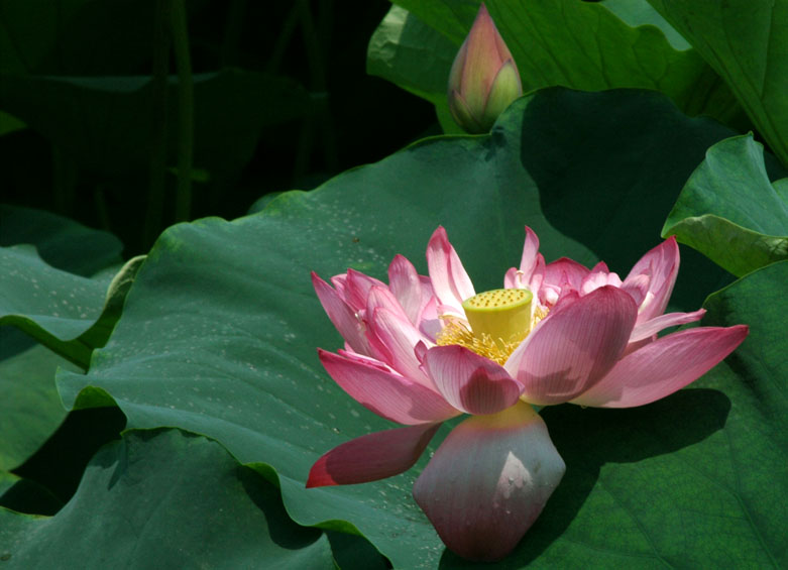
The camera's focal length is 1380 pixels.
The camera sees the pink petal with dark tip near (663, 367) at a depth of 61.6 centimetres.
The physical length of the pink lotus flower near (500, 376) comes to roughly 20.5 centimetres.
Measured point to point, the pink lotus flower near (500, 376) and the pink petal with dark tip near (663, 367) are 7.5 centimetres apart.
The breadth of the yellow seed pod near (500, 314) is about 3.2 centimetres.
